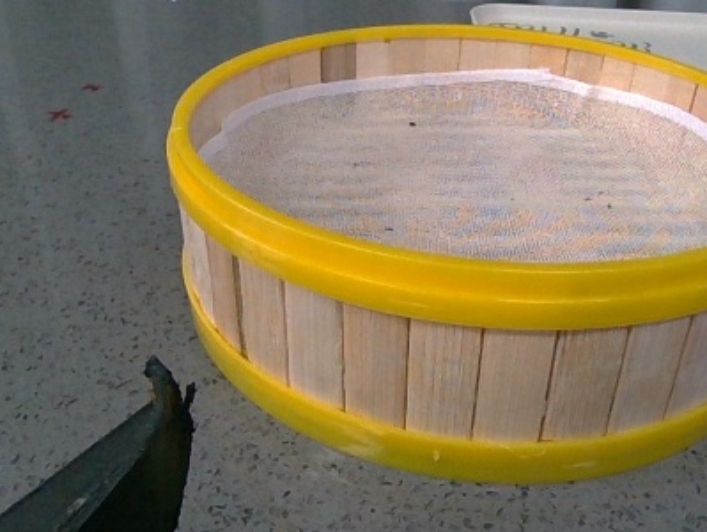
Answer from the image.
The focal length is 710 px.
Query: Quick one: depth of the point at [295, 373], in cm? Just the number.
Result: 19.7
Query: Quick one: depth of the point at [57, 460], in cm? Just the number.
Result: 20.0
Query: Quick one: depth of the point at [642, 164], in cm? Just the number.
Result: 29.7
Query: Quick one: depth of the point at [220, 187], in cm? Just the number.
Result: 19.5
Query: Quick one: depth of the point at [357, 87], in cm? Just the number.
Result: 33.8
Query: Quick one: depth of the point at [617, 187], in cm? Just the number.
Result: 28.3
